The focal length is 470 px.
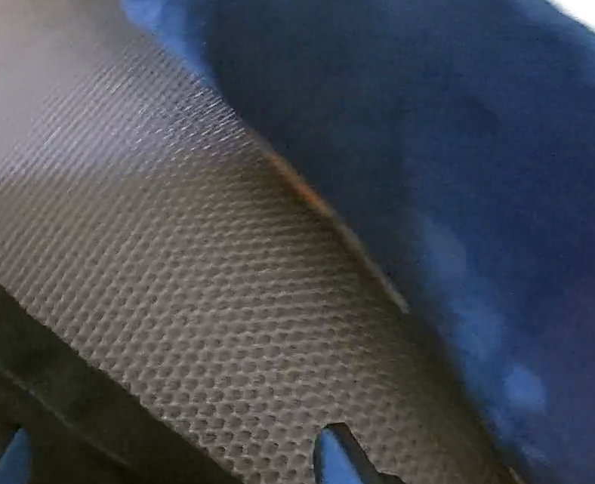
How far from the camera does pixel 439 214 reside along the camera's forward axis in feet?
0.376

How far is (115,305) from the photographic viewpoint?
0.176 metres

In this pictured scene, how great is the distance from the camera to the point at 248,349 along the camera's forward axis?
171mm

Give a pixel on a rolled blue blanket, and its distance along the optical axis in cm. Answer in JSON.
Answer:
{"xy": [479, 134], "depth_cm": 10.5}

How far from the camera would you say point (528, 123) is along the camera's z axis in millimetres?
98

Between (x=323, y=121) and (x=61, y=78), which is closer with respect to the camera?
(x=323, y=121)

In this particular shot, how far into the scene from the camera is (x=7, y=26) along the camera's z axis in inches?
11.16

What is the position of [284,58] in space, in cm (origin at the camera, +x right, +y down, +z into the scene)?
(-0.2, -5.7, 13.6)

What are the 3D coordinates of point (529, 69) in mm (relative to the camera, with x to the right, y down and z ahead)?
(59, -42, 98)

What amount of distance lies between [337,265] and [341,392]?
0.172 ft

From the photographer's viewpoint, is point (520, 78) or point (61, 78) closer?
point (520, 78)

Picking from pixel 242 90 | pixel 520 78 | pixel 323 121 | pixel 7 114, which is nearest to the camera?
pixel 520 78

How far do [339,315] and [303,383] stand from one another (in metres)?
0.031

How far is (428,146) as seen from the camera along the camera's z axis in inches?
4.44

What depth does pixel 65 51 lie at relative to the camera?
10.30 inches

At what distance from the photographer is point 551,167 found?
0.314 ft

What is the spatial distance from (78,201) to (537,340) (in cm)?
19.4

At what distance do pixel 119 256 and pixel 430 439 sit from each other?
0.147 metres
